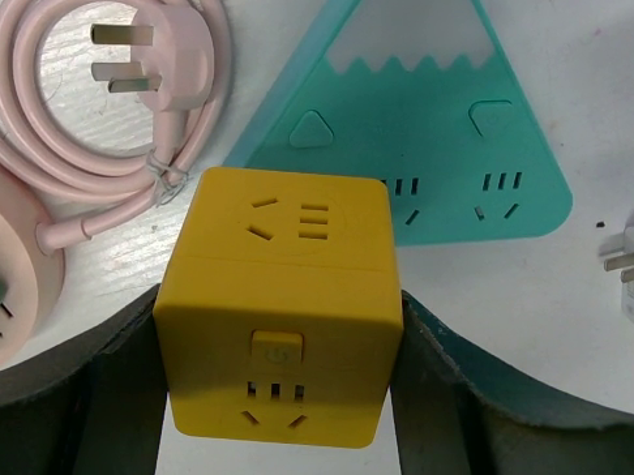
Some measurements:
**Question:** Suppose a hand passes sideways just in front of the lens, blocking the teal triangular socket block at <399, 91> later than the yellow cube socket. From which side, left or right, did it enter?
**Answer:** Left

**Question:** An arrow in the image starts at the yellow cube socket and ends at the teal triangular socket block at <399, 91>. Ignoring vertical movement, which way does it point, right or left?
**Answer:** Right

